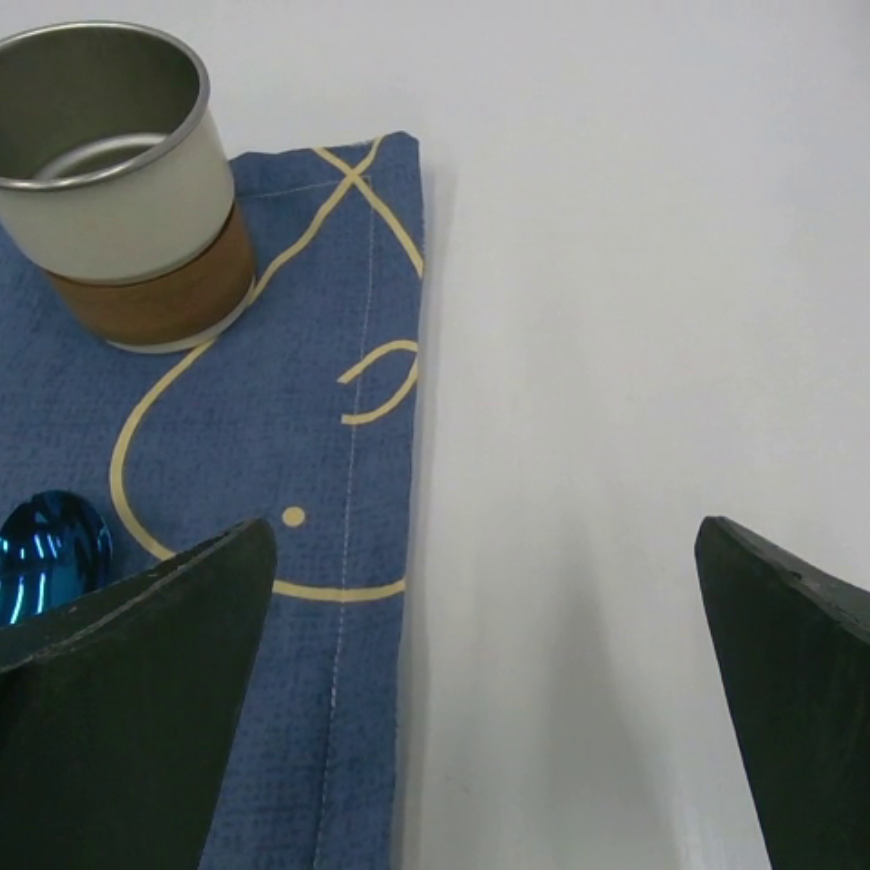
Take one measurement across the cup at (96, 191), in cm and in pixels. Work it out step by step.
Physical size ≈ 7.5 cm
Edges: (26, 253), (209, 94)
Apparent size = √((209 - 26)² + (253 - 94)²) = 242 px
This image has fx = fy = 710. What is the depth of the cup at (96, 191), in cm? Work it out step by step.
Distance = focal length · physical size / apparent size = 710 · 7.5 / 242 = 22.0 cm
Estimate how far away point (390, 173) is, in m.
0.290
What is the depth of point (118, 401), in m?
0.244
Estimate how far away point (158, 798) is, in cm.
9.8
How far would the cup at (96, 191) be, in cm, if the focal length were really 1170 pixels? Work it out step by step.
Distance = focal length · physical size / apparent size = 1170 · 7.5 / 242 = 36.3 cm
